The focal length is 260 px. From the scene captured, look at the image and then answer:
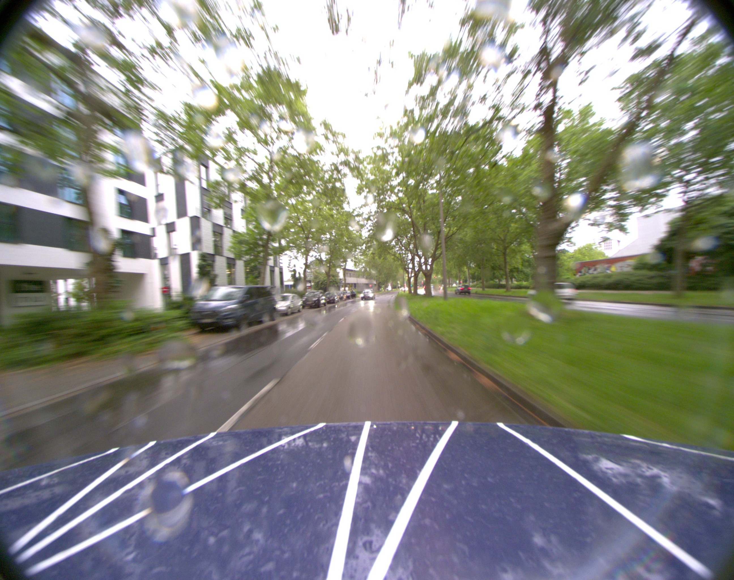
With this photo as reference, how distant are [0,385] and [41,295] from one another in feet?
59.0

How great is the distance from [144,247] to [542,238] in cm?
2713

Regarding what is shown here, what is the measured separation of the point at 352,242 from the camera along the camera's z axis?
41890mm

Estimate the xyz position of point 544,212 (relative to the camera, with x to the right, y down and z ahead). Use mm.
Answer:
(4883, -2226, 7141)

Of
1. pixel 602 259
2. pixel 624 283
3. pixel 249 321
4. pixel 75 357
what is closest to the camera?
pixel 75 357

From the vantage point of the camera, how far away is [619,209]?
19.3 meters

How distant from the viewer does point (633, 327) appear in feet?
17.6

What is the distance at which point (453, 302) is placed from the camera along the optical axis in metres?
13.8

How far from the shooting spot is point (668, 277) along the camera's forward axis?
22.0 m

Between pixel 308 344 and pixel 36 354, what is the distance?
6219mm

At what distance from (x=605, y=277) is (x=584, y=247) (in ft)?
135

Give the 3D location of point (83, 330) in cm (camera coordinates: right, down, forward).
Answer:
(-744, 97, 672)

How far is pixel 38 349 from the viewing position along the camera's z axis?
6783mm

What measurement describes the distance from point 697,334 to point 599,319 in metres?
1.56

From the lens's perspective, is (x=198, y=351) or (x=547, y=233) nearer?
(x=547, y=233)

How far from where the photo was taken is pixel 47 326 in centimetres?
671

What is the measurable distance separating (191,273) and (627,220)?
138 ft

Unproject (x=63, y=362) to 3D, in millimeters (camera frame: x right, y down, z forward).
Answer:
(-7367, 1684, 6236)

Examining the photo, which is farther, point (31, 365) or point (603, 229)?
point (603, 229)

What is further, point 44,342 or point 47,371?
point 44,342

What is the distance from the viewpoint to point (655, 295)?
1541cm

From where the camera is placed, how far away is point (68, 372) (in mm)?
5964

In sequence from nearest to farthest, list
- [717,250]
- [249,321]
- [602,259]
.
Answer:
[249,321]
[717,250]
[602,259]
